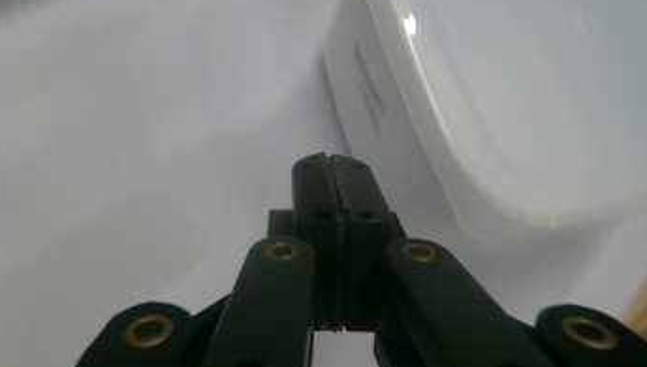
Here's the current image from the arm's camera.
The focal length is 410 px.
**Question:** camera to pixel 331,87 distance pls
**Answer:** Maybe 174 mm.

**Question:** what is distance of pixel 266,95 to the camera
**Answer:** 165 mm from the camera.

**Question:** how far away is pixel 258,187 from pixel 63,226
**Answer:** Best guess: 67 mm.

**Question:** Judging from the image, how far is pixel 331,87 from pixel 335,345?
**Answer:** Best guess: 103 mm.

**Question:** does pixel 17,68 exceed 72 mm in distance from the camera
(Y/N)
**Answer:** Y

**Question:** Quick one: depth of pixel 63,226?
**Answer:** Approximately 128 mm.

